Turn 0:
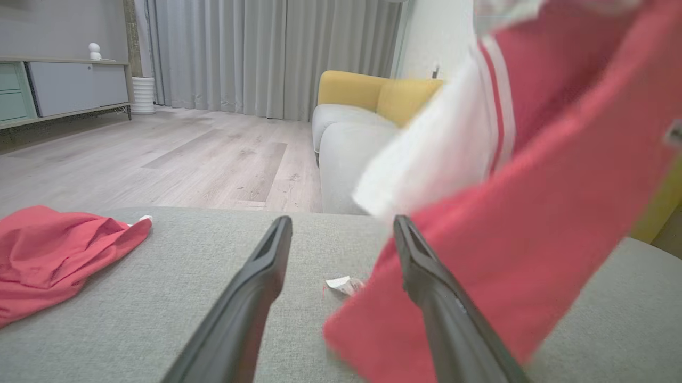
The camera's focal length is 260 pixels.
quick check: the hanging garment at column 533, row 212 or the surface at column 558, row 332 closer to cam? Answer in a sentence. The hanging garment at column 533, row 212 and the surface at column 558, row 332 differ in depth, and the closer of them is the hanging garment at column 533, row 212.
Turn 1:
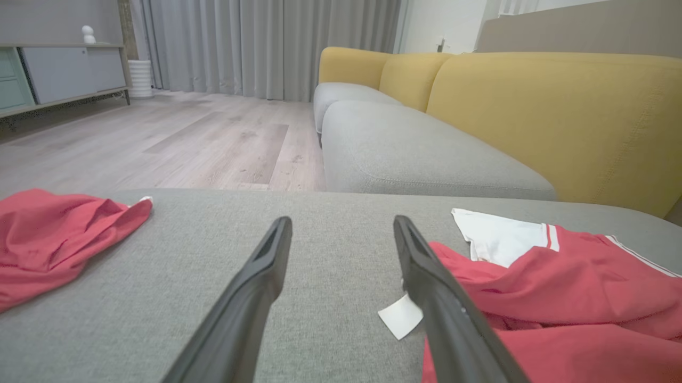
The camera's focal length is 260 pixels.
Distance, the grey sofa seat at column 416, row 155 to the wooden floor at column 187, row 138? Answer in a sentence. The distance from the grey sofa seat at column 416, row 155 to the wooden floor at column 187, row 138 is 159.5 cm.
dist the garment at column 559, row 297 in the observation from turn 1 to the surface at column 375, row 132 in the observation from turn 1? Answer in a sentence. The garment at column 559, row 297 in the observation from turn 1 and the surface at column 375, row 132 in the observation from turn 1 are 69.5 cm apart.
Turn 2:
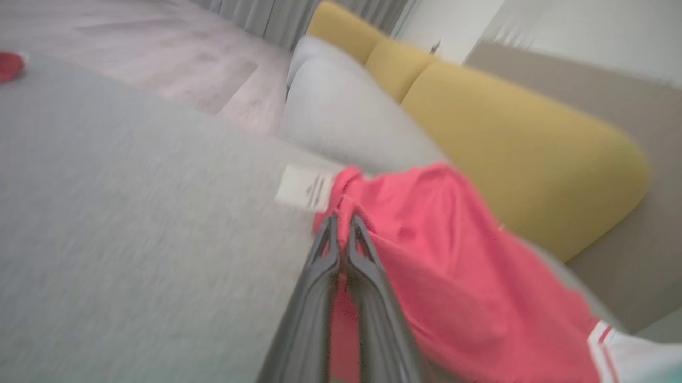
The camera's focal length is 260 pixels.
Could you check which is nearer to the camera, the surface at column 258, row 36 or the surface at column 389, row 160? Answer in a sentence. Between the surface at column 389, row 160 and the surface at column 258, row 36, the nearer to the camera turns out to be the surface at column 389, row 160.
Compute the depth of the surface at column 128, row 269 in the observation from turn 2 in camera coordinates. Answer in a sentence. The range from the camera to the surface at column 128, row 269 in the observation from turn 2 is 13.0 cm.
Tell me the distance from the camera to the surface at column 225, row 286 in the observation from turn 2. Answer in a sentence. In camera coordinates, the surface at column 225, row 286 in the observation from turn 2 has a depth of 14.7 cm.
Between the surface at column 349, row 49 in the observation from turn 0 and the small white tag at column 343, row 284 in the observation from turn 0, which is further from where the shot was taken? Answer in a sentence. Between the small white tag at column 343, row 284 in the observation from turn 0 and the surface at column 349, row 49 in the observation from turn 0, the one lying at greater depth is the surface at column 349, row 49 in the observation from turn 0.
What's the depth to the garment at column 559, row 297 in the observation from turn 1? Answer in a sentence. As far as I can tell, the garment at column 559, row 297 in the observation from turn 1 is 18.5 cm from the camera.
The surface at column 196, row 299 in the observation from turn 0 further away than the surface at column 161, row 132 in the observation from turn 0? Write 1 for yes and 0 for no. 0
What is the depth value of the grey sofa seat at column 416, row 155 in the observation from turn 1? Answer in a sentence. The depth of the grey sofa seat at column 416, row 155 in the observation from turn 1 is 66.9 cm.
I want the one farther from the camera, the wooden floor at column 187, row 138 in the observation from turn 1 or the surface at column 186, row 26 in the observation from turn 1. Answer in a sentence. Seen from the camera, of the wooden floor at column 187, row 138 in the observation from turn 1 and the surface at column 186, row 26 in the observation from turn 1 the further one is the surface at column 186, row 26 in the observation from turn 1.
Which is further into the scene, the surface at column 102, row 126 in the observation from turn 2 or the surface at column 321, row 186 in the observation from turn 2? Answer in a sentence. Of the two, the surface at column 102, row 126 in the observation from turn 2 and the surface at column 321, row 186 in the observation from turn 2, the farther is the surface at column 102, row 126 in the observation from turn 2.
